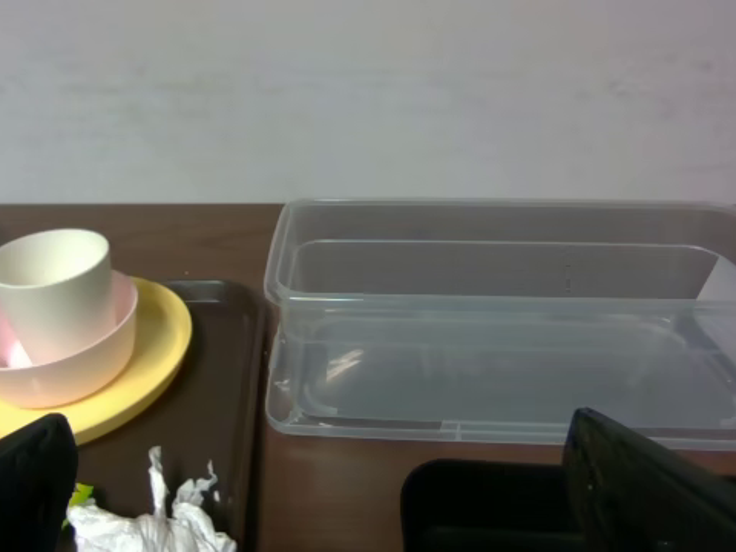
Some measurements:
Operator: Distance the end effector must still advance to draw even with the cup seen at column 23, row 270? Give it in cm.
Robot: 22.1 centimetres forward.
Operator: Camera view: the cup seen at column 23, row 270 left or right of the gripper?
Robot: Left.
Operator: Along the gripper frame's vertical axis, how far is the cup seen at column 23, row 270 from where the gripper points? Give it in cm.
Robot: 6.1 centimetres down.
